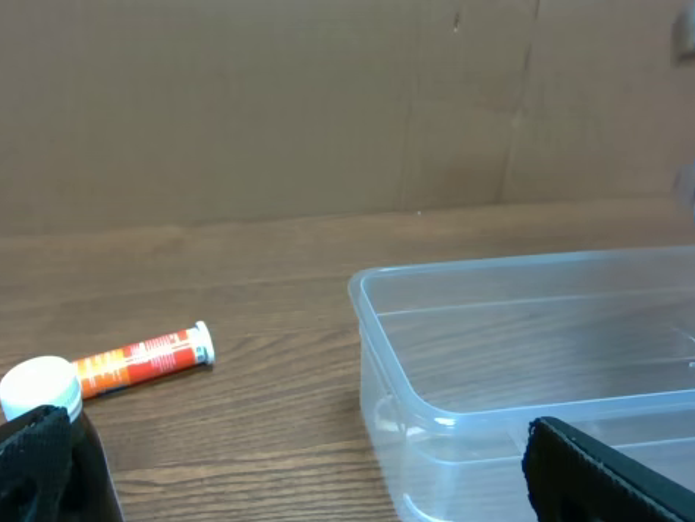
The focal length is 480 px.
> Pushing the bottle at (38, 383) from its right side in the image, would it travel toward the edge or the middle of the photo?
The edge.
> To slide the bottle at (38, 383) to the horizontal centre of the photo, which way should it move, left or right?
Right.
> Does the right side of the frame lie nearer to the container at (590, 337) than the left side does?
Yes.
